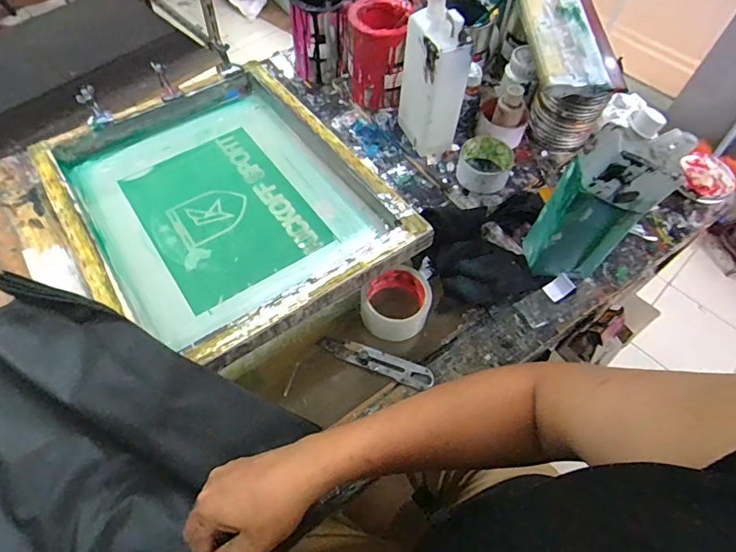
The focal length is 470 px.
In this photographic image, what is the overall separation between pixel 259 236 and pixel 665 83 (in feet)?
7.315

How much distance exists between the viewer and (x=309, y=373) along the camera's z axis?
0.600 m

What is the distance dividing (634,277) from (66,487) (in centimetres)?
78.5

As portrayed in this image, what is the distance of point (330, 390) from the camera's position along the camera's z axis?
591 millimetres

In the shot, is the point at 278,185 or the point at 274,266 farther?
the point at 278,185

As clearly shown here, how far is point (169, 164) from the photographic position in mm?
742

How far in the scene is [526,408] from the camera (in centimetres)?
39.8

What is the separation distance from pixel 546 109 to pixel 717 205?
1.068ft

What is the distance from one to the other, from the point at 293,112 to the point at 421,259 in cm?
33.1

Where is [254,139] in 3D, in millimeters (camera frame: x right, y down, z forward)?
(-192, -232, 786)

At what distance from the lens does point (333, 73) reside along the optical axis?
88.6 cm

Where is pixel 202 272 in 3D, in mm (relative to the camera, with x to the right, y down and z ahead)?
(-223, -4, 627)

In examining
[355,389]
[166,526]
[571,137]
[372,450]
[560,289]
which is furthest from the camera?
[571,137]

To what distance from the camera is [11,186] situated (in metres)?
0.743

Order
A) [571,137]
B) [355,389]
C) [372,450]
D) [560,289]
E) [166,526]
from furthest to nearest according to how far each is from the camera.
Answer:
[571,137]
[560,289]
[355,389]
[166,526]
[372,450]

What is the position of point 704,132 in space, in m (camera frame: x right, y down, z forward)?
(1.421, -0.606, 1.977)

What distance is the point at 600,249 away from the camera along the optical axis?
0.626m

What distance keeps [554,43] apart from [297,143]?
1.371 ft

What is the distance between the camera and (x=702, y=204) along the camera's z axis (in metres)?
0.765

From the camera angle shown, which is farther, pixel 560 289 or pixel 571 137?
pixel 571 137

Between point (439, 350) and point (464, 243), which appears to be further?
point (464, 243)

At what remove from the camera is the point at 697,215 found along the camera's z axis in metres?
0.761

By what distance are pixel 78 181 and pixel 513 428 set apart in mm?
730
